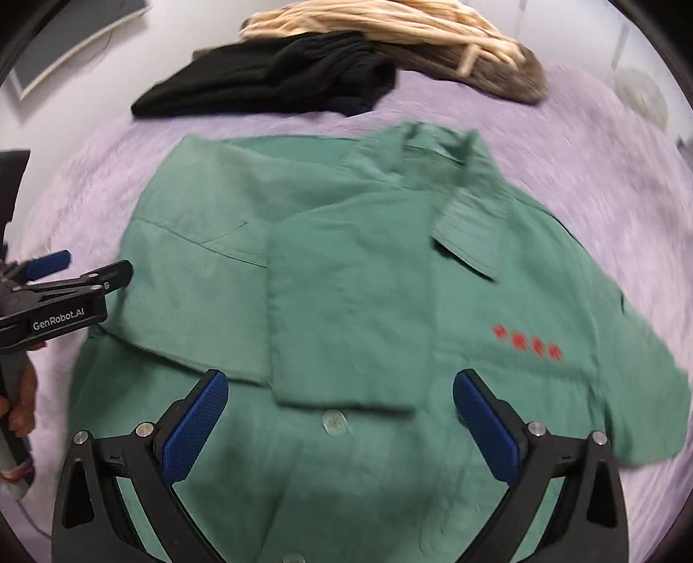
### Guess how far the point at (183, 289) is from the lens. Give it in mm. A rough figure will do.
175

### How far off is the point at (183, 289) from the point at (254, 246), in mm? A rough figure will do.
64

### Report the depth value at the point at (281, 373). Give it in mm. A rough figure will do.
158

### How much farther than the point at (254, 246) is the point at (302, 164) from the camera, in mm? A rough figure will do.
33

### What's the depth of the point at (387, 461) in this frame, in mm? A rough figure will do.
139

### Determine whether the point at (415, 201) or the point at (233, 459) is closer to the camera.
point at (233, 459)

